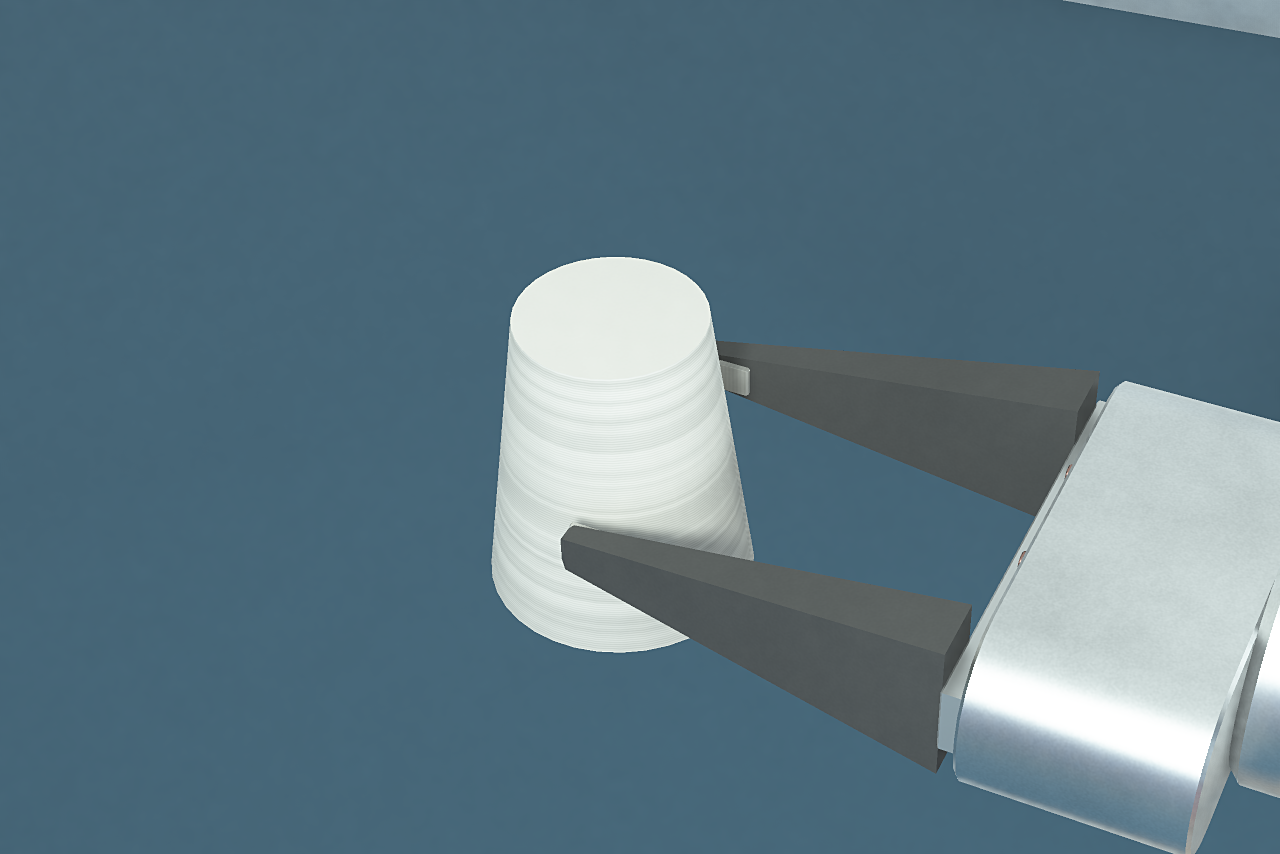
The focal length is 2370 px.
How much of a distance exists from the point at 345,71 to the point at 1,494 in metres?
0.857

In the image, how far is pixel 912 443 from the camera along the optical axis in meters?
0.626

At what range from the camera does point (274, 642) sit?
7.314 feet

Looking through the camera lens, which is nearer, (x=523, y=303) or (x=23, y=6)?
(x=523, y=303)

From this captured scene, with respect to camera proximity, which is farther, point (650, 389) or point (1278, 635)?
point (650, 389)

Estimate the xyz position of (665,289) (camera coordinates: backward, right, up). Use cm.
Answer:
(-60.1, 0.6, 3.5)

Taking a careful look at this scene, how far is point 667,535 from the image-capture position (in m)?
0.603

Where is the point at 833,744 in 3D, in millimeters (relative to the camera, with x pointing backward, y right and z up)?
(-2153, 176, -288)

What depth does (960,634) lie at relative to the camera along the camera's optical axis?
54.0cm

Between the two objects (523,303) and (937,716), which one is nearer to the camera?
(937,716)

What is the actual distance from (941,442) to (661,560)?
3.63 inches

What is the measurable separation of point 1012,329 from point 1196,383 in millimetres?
209

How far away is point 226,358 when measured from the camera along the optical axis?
8.376 ft

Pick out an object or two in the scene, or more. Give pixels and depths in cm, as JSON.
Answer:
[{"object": "cup", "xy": [610, 442], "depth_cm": 58.5}]

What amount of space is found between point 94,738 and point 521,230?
87.7cm

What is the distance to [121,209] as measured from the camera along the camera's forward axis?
2.758m

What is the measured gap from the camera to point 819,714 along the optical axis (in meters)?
2.181

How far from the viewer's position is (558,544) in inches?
23.86
